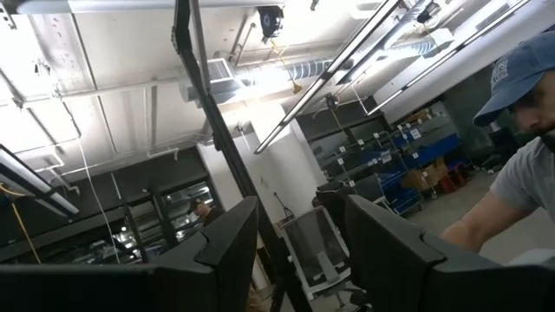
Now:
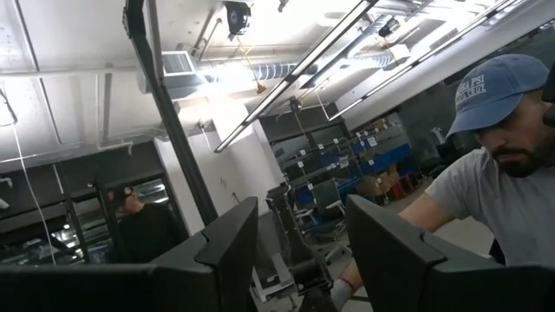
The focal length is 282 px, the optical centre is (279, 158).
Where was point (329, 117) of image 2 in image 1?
[367, 111]
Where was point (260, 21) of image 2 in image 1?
[293, 21]
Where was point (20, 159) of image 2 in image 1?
[85, 168]
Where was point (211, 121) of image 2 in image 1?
[249, 124]
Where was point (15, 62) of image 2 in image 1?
[78, 83]
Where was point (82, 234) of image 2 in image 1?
[139, 235]
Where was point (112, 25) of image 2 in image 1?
[155, 41]
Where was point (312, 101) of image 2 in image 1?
[349, 97]
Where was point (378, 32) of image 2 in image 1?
[416, 19]
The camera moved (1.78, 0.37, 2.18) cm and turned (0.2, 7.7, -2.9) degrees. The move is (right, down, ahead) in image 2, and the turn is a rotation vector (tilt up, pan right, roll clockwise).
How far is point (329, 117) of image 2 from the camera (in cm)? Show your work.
Same point in image 1: (367, 111)
Lens distortion: small
Without the rotation = (367, 111) rotated by (-0.2, -7.7, 2.9) degrees = (329, 117)
Shift in x = 329 - 329 = 0 px, too small to triangulate
Depth ≈ 554.8 cm
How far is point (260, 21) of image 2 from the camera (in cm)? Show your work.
Same point in image 1: (293, 21)
Lens distortion: small
Without the rotation = (293, 21) rotated by (-0.2, -7.7, 2.9) degrees = (262, 22)
Shift in x = 262 - 260 = 2 px, too small to triangulate
Depth ≈ 314.5 cm
